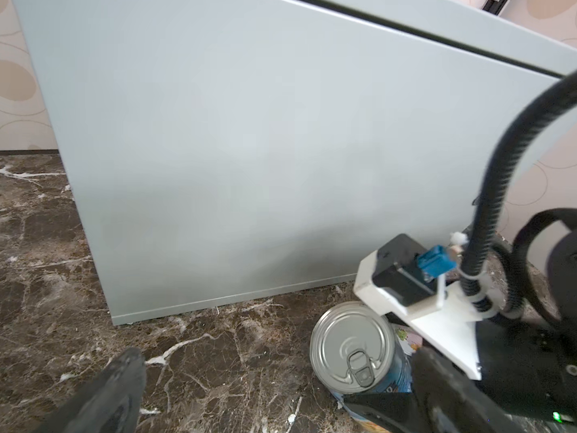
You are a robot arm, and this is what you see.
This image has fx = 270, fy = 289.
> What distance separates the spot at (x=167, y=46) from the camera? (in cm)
13.7cm
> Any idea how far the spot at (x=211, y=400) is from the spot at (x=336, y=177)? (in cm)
25.8cm
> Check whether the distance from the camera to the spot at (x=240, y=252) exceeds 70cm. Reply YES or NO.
NO
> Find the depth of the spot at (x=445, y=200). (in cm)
36.9cm
